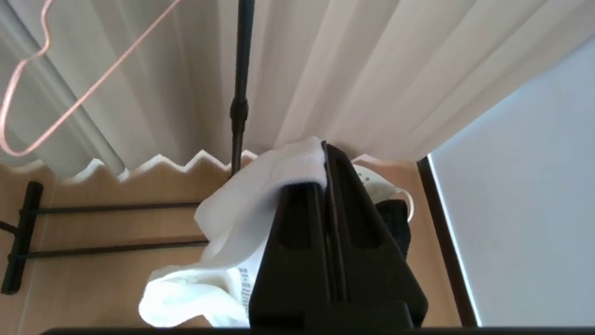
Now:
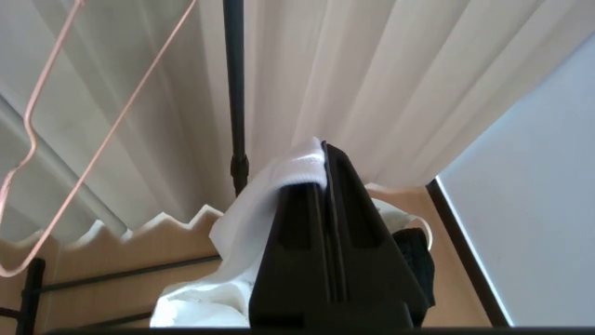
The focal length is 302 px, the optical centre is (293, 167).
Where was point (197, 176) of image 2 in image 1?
[196, 121]
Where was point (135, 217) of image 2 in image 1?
[133, 157]
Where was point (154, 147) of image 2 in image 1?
[158, 86]
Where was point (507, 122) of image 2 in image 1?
[505, 109]
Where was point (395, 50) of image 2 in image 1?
[406, 18]
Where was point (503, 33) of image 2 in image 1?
[515, 16]
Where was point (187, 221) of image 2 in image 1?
[183, 164]
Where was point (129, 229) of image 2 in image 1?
[127, 168]
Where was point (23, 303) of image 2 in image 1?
[21, 221]
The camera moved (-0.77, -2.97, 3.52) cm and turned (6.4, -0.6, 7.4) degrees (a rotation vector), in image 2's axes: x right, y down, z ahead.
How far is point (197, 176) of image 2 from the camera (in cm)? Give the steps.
In image 1: (196, 121)
Lens distortion: small
With the camera's turn undone = (196, 121) rotated by (-6.4, 0.6, -7.4) degrees = (197, 168)
Parallax in y = 168 - 176 = -8 px, too small to triangulate
Estimated depth ~ 107.2 cm
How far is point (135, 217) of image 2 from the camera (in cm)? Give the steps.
In image 1: (133, 157)
Lens distortion: small
With the camera's turn undone = (133, 157) rotated by (-6.4, 0.6, -7.4) degrees = (138, 211)
Parallax in y = 211 - 217 = -6 px, too small to triangulate
Estimated depth ~ 122.1 cm
